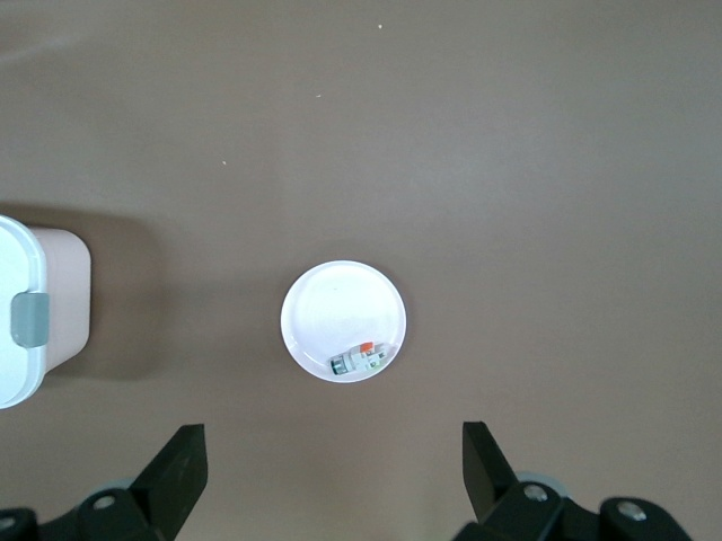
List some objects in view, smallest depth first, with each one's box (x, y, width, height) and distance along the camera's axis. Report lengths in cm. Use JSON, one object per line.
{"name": "white plastic container", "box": [0, 215, 90, 194], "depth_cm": 51.7}
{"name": "white round plate", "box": [281, 260, 125, 123], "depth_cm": 65.7}

